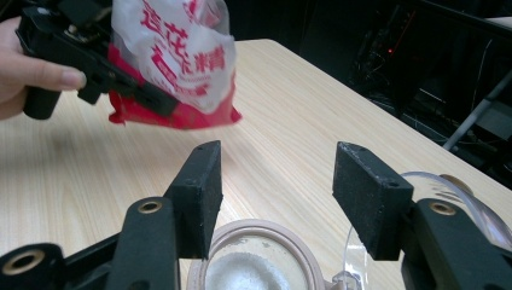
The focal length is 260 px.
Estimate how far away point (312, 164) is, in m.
0.367
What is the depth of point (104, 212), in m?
0.262
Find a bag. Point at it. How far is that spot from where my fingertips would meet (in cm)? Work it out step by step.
Where the fingertips would meet: at (276, 160), depth: about 11.2 cm
Bag: at (173, 45), depth: about 23.0 cm
Forward = object depth - fingertip depth = 23.0 - 11.2 = 11.8 cm
Right of the fingertips: about -8.1 cm
Down from the fingertips: about -9.4 cm
Straight-line distance = sqrt(forward^2 + right^2 + down^2) = sqrt(11.8^2 + (-8.1)^2 + (-9.4)^2) = 17.1 cm
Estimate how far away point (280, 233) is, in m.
0.174
